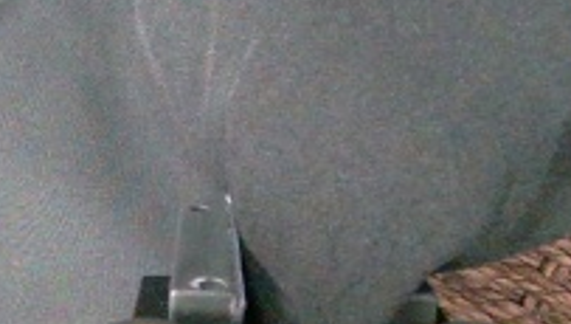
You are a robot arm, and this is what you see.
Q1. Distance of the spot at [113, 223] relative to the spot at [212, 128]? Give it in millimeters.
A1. 32 mm

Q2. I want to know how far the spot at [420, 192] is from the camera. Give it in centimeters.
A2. 9.6 cm

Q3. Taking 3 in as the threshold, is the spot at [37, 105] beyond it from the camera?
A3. yes

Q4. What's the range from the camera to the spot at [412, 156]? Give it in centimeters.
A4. 9.9 cm

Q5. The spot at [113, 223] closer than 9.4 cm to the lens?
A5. no

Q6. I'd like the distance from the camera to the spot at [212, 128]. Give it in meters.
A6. 0.131 m

